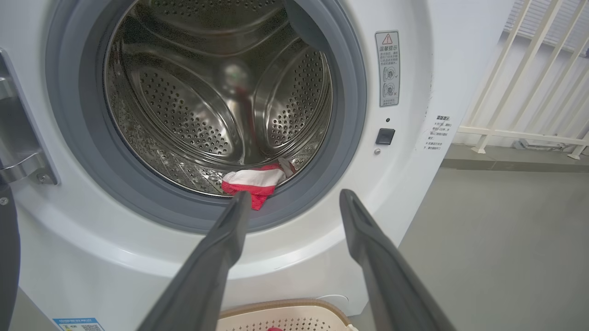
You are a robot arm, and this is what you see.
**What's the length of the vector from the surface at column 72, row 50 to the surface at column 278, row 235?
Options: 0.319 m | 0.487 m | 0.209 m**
0.319 m

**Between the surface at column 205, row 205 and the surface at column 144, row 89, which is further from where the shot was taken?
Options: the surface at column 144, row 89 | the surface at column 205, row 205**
the surface at column 144, row 89

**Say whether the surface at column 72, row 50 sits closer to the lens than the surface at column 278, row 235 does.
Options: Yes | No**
Yes

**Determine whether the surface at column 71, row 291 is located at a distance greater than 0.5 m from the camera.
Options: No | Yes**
No

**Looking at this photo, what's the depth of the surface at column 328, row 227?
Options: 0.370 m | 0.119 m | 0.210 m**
0.370 m

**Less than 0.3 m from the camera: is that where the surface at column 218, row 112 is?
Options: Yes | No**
No

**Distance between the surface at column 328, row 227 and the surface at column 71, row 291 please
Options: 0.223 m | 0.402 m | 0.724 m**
0.402 m

